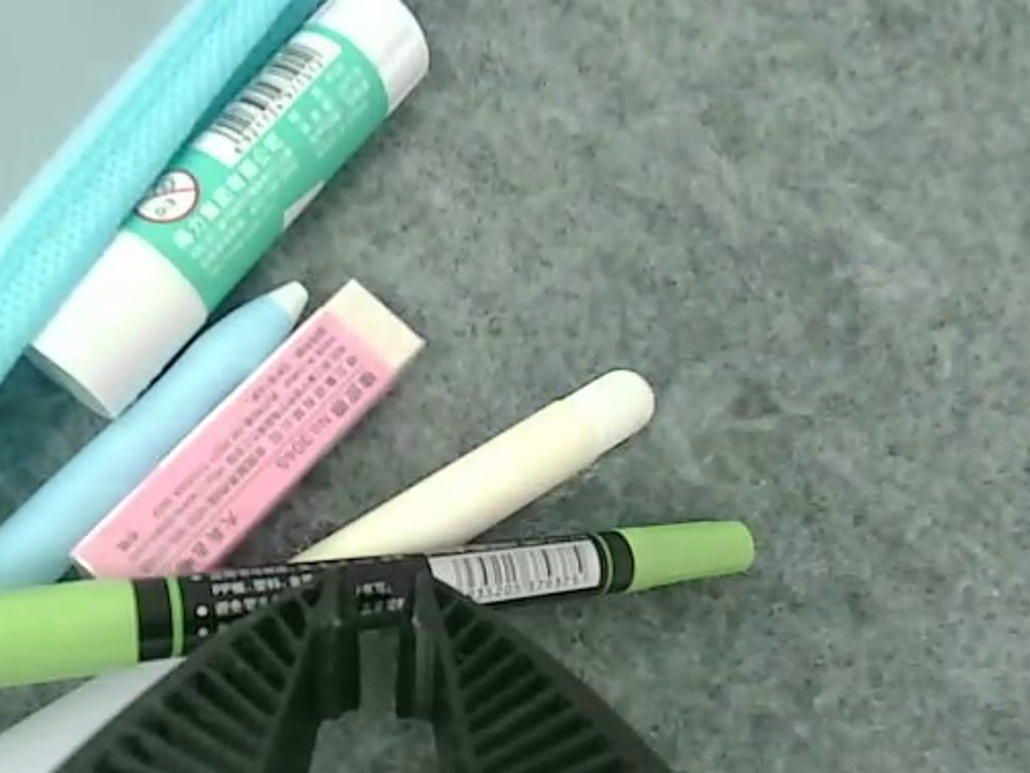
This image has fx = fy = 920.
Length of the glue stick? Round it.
About 0.09 metres.

